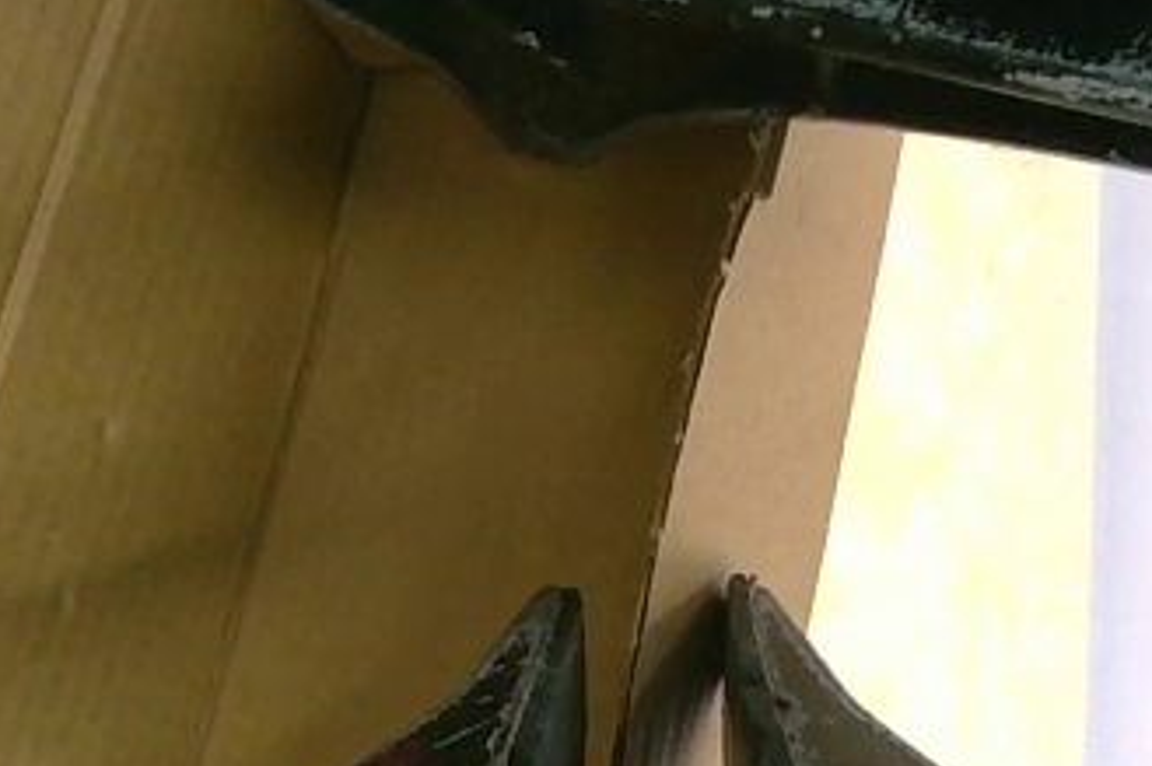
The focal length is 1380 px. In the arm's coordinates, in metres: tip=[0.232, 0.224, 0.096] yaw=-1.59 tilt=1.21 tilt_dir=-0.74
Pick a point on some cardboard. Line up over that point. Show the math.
Cardboard: pixel (103, 389)
Going straight down, the gripper lands at: (655, 613)
Gap right in the image ≈ -0.005 m
Gap up in the image ≈ 0.021 m
Image right, in the arm's axes = (cos(yaw), sin(yaw)) = (cos(-1.59), sin(-1.59)) = (-0.019, -1.000)
Image up, in the arm's axes = (-sin(yaw), cos(yaw)) = (1.000, -0.019)
Move = gap right * image right + gap up * image up = -0.005 * (-0.019, -1.000) + 0.021 * (1.000, -0.019) = (0.021, 0.005) m
New position = tip + move = (0.232, 0.224) + (0.021, 0.005) = (0.253, 0.229) m
Length of the move = sqrt(0.021^2 + 0.005^2) = 0.022 m
Already lined up (within 0.02 m)? 0.022 >= 0.02, so no
